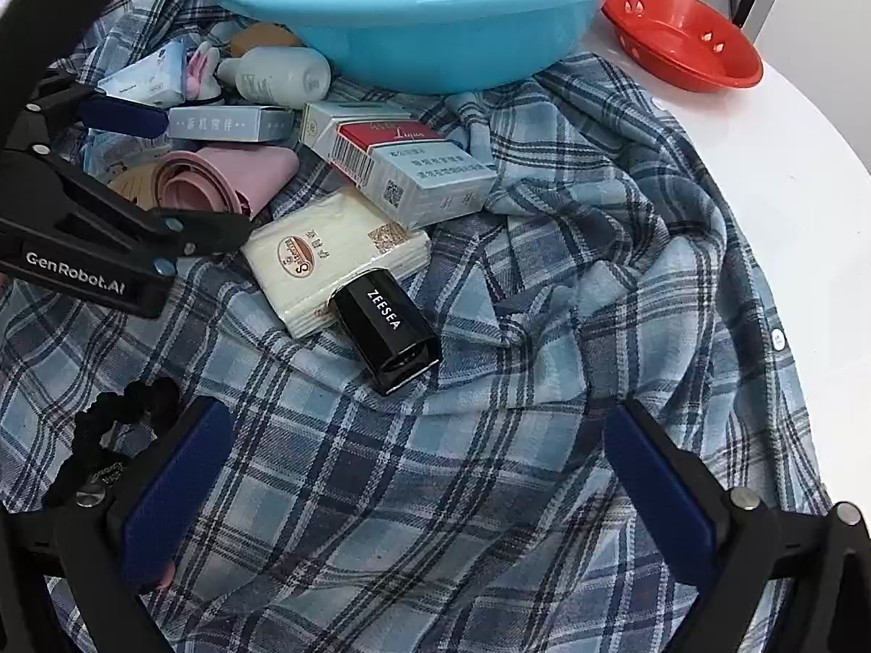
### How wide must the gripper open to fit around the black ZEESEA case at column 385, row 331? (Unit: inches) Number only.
1.1

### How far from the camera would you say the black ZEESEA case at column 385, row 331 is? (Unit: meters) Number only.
0.166

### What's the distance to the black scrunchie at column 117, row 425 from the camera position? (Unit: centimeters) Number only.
17.6

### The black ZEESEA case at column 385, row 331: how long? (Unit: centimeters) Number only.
4.9

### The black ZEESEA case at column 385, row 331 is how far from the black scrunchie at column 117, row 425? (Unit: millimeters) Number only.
147

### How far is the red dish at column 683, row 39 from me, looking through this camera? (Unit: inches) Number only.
12.5

